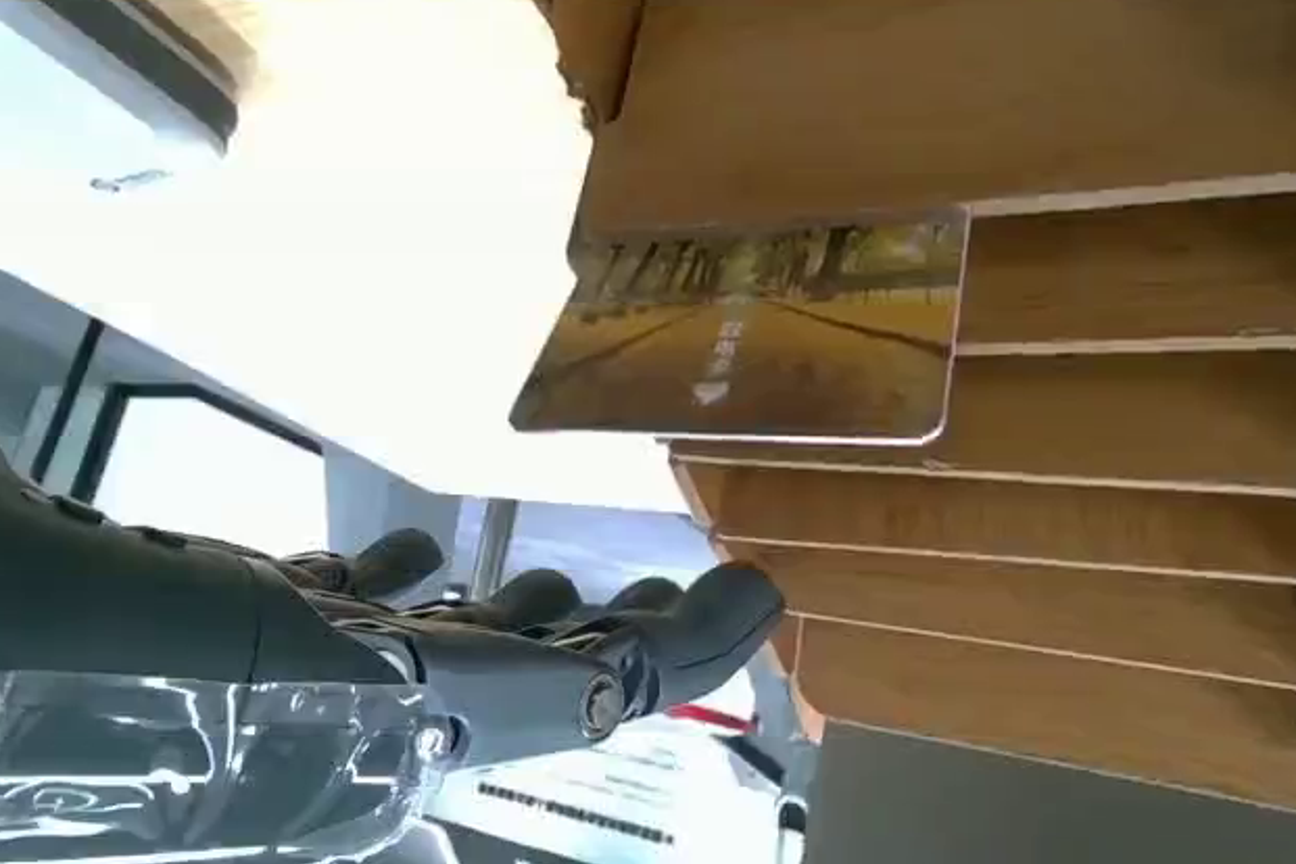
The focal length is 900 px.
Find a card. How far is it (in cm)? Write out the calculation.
Location: (752, 326)
Edge pixels: (560, 320), (954, 329)
Span in pixels = sqrt((954 - 560)^2 + (329 - 320)^2) = 394 px
Real span ≈ 5.2 cm
Depth = focal length * real span / span in pixels = 900 * 5.2 / 394 = 11.9 cm
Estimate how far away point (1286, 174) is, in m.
0.093
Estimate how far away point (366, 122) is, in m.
0.267
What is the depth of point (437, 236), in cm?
32.9
